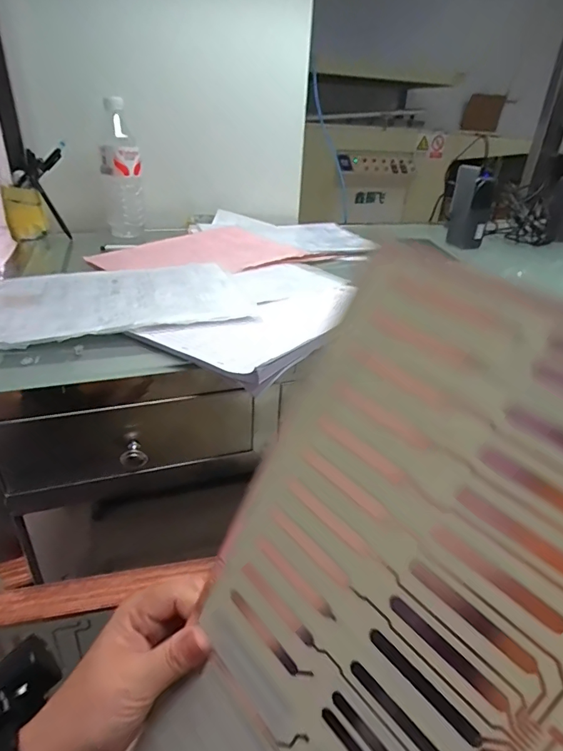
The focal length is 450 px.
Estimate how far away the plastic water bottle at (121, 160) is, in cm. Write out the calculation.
Edges: (117, 96), (125, 240)
True span ≈ 26.4 cm
Span in pixels = √((125 - 117)² + (240 - 96)²) = 144 px
Depth = focal length · true span / span in pixels = 450 · 26.4 / 144 = 82.5 cm
